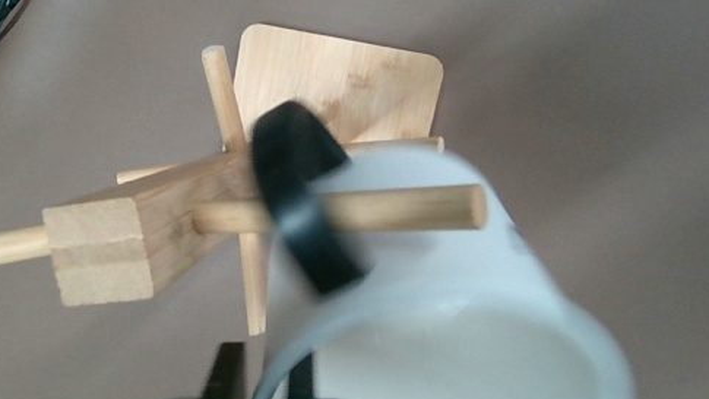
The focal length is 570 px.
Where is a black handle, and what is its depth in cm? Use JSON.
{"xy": [301, 195], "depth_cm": 12.8}
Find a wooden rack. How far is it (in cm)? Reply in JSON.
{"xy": [111, 246], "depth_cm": 13.0}
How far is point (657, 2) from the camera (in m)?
0.396
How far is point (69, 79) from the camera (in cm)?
49.2
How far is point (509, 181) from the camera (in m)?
0.434
